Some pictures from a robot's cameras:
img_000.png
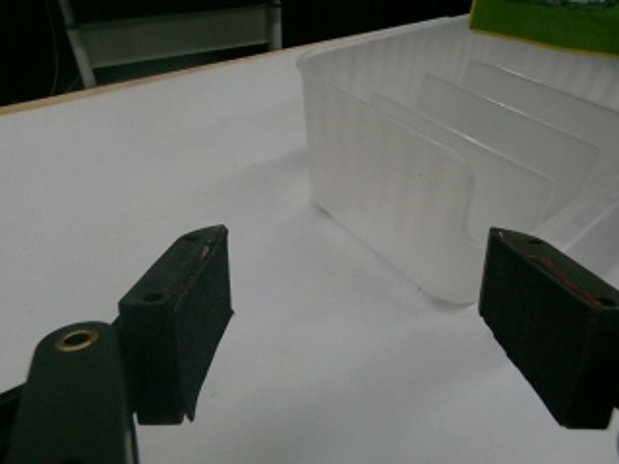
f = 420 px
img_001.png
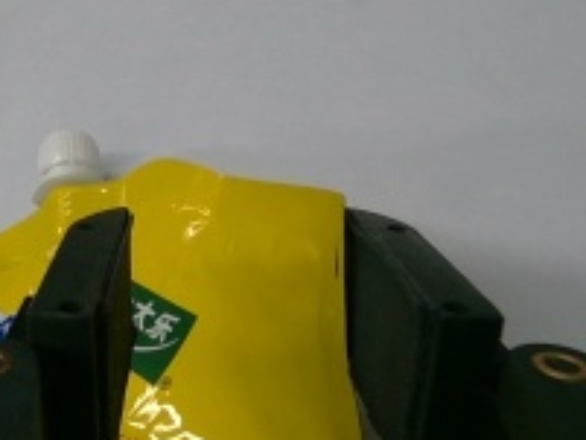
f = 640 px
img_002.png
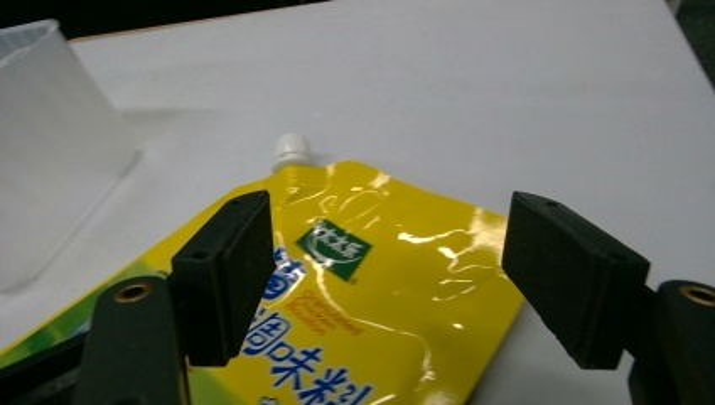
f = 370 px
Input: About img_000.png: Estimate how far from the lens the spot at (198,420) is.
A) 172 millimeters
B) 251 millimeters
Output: A
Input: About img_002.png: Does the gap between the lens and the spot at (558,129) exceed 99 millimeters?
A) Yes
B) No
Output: A
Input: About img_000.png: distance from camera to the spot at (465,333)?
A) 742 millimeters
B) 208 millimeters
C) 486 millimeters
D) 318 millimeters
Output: B
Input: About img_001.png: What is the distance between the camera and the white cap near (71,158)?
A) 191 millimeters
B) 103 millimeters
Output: A
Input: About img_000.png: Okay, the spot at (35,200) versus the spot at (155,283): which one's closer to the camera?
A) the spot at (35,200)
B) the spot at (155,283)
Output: B
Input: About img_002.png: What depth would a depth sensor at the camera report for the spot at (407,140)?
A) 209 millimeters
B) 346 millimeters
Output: A
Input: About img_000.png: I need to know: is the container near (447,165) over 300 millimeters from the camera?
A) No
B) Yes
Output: A
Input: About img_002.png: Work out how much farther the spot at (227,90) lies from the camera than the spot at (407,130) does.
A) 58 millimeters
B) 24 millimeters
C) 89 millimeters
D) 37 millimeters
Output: C
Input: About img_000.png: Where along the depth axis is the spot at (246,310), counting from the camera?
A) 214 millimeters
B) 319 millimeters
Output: A
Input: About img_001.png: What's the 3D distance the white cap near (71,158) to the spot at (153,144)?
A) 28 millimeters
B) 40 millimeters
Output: A
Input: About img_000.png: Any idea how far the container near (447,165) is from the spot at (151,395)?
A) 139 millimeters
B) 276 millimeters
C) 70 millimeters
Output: A
